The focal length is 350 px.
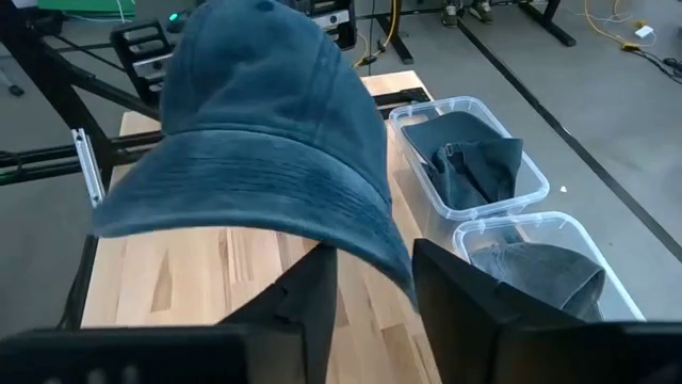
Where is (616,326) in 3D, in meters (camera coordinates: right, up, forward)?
(0.029, -0.014, 0.037)

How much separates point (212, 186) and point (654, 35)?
4.023m

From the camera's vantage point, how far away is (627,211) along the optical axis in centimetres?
174.8

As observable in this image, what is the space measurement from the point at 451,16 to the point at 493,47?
0.484 m

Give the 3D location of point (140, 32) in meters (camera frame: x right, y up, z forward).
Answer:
(-0.148, 0.114, 0.245)

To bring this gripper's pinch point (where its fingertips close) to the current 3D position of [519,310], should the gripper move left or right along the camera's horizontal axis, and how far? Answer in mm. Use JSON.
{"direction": "right", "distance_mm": 20}

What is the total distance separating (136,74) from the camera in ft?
0.831

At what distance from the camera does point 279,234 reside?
644 millimetres

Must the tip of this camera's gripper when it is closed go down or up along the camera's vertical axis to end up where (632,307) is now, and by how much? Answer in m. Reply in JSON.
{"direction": "down", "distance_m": 0.121}

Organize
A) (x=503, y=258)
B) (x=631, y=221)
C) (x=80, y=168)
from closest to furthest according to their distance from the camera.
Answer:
(x=503, y=258) < (x=80, y=168) < (x=631, y=221)

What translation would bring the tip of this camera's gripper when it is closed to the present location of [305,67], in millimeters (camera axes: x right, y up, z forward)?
(-27, 67, 25)

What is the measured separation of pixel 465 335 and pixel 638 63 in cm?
355.4

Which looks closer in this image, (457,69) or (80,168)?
(80,168)

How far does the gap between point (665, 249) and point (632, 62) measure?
1795mm

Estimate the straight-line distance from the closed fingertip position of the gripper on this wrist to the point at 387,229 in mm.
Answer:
11

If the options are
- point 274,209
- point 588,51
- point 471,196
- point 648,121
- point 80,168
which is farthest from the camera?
point 588,51

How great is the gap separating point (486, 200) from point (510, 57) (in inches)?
101.98

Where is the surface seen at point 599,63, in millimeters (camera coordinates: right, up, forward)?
(1948, 992, 2645)

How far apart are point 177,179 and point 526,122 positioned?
2.456 m

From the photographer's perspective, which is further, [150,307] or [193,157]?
[150,307]

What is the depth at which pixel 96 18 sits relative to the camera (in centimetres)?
307.1

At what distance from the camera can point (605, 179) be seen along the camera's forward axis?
1.885 metres

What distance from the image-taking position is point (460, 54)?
8.902 feet

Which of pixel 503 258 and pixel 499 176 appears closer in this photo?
pixel 503 258

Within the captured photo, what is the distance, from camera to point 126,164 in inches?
29.60

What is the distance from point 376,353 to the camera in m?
0.512

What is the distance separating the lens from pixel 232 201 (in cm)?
10.0
